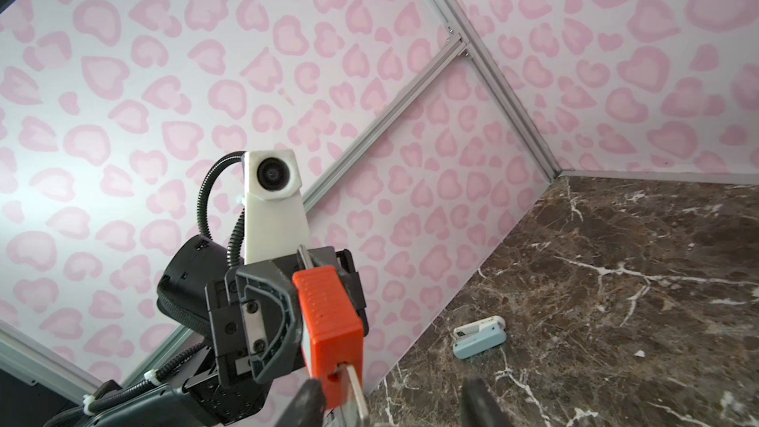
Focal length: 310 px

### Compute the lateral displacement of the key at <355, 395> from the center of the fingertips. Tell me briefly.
Estimate: 0.012 m left.

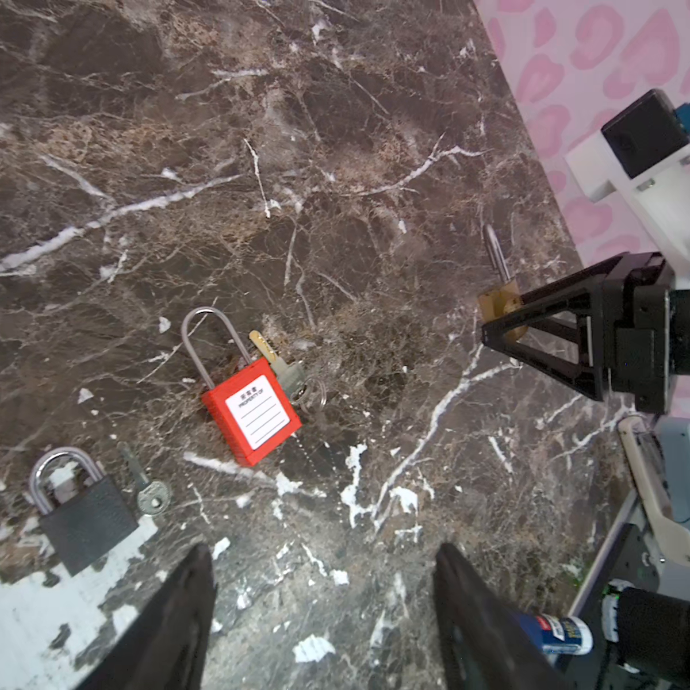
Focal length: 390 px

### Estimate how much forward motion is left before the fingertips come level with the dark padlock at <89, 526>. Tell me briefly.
Approx. 0.062 m.

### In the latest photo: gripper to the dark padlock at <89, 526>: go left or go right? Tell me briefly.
left

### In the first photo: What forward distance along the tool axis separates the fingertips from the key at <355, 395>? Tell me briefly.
Roughly 0.015 m ahead of the tips.

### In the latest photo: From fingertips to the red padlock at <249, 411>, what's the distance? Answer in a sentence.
The gap is 0.129 m.

